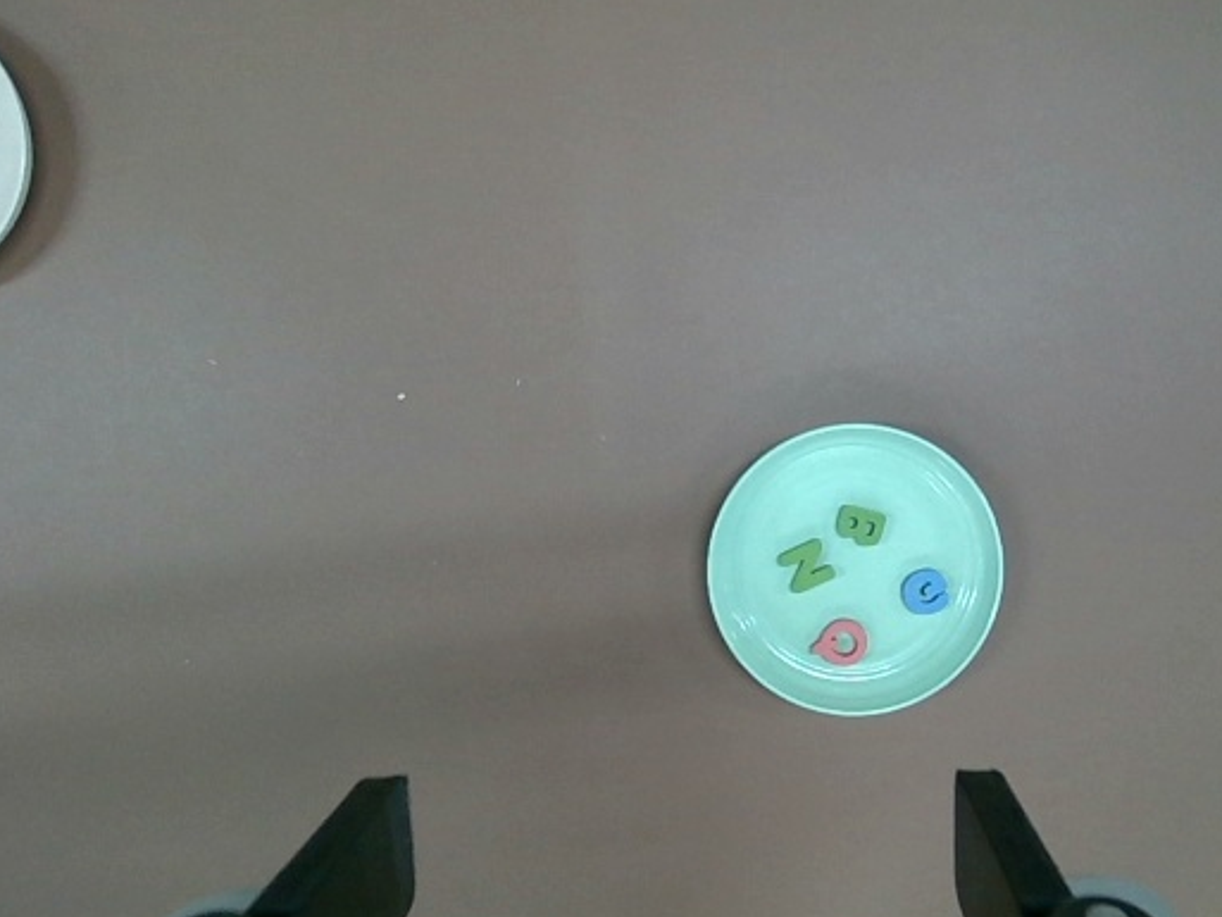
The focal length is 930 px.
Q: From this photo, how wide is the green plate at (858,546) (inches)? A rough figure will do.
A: I'd say 8 inches.
